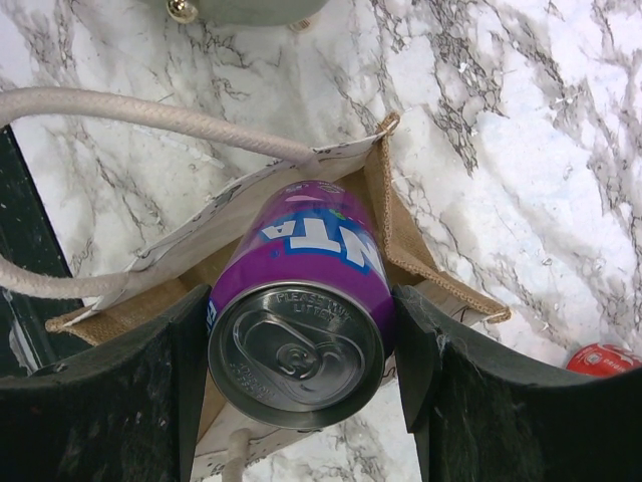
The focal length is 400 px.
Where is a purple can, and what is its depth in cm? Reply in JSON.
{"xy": [302, 311], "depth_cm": 11.3}
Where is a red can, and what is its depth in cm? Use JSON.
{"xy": [598, 360], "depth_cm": 31.8}
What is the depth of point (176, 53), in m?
0.344
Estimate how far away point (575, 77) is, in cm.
33.0
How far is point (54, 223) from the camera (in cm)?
36.4
